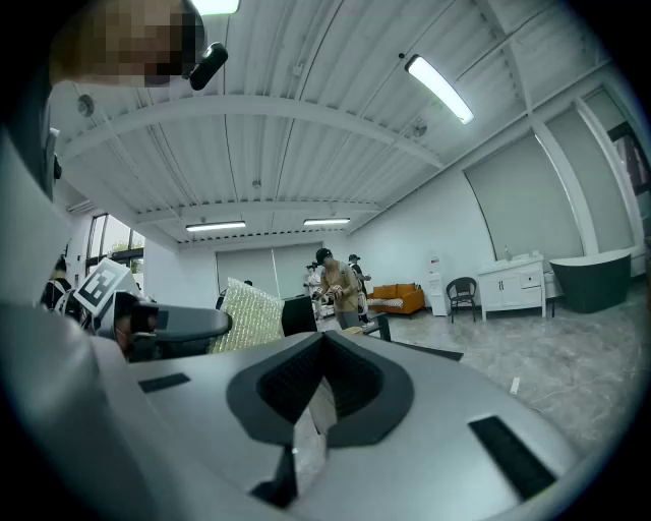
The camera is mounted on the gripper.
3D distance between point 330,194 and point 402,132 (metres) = 1.9
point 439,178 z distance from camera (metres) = 2.6
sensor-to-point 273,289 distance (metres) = 4.6
